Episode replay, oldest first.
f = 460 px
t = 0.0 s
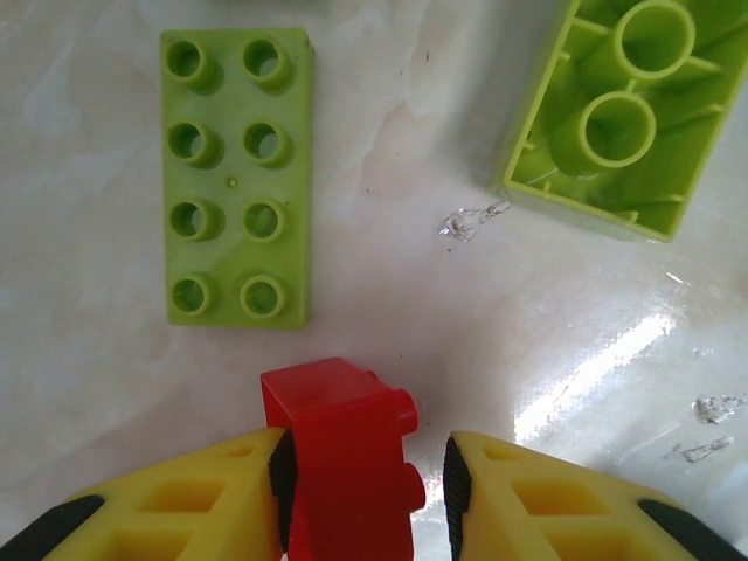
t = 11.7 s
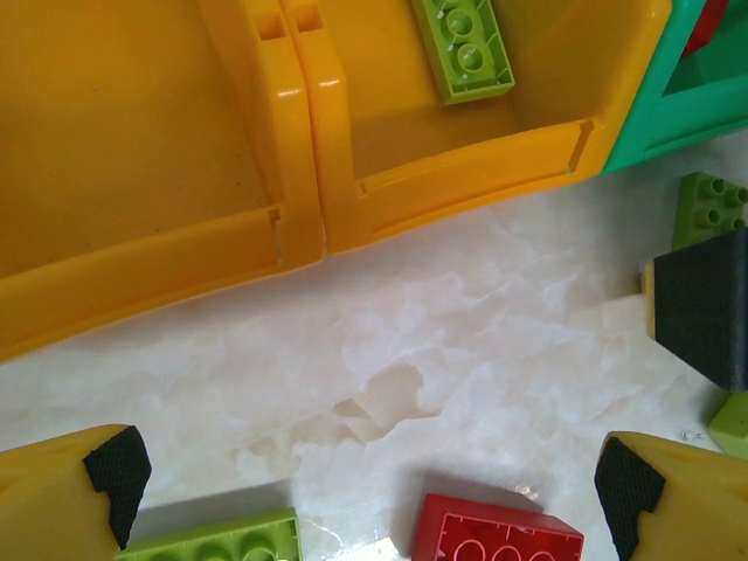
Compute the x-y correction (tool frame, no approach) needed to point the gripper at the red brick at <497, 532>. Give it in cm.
right by 5.1 centimetres, down by 9.7 centimetres
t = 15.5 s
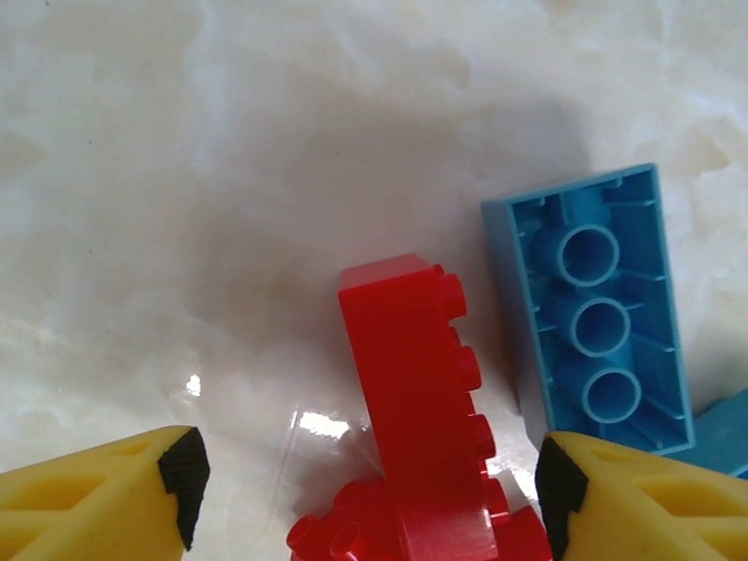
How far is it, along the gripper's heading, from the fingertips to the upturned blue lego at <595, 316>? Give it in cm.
2.0 centimetres
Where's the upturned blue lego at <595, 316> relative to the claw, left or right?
right
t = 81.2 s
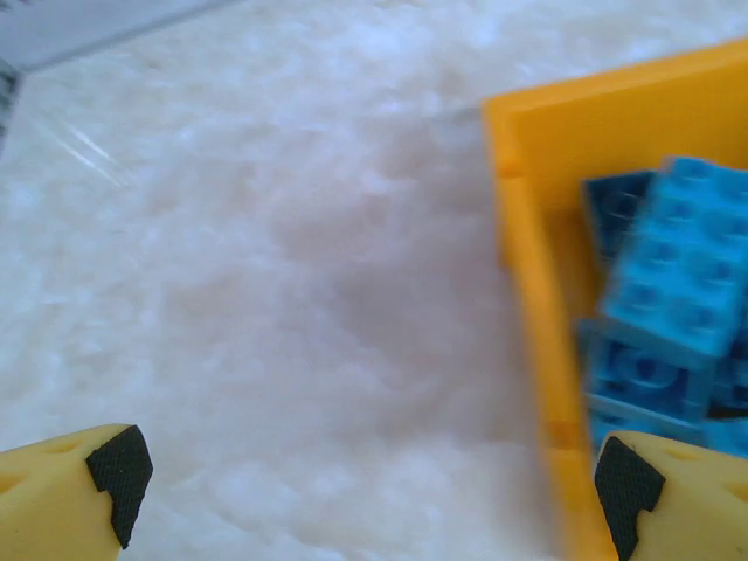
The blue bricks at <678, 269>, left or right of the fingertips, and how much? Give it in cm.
right by 9.6 centimetres
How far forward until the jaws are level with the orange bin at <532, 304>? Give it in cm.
5.7 centimetres
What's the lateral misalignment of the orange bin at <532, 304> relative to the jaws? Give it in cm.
right by 5.1 centimetres
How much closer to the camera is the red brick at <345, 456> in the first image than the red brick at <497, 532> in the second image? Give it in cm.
10.2 centimetres
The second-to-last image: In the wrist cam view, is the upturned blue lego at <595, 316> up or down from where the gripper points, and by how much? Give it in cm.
up by 2.1 centimetres
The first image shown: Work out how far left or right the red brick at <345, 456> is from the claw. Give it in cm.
left by 0.4 centimetres
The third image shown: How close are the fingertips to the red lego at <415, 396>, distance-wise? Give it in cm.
1.5 centimetres
